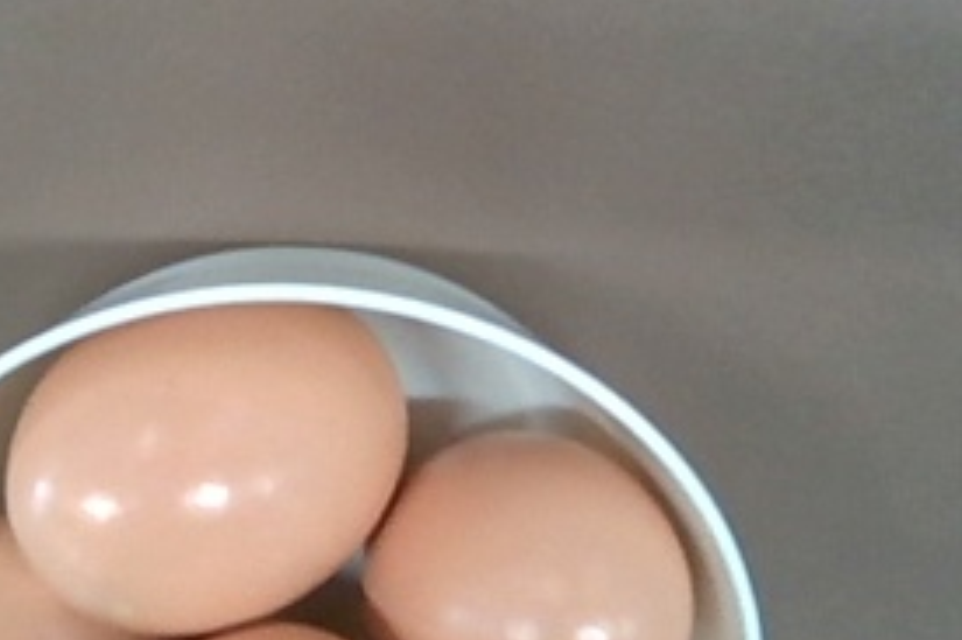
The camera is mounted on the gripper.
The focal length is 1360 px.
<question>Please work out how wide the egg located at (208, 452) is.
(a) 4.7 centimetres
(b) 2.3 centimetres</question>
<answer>a</answer>
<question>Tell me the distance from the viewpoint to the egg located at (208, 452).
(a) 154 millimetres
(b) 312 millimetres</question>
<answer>a</answer>
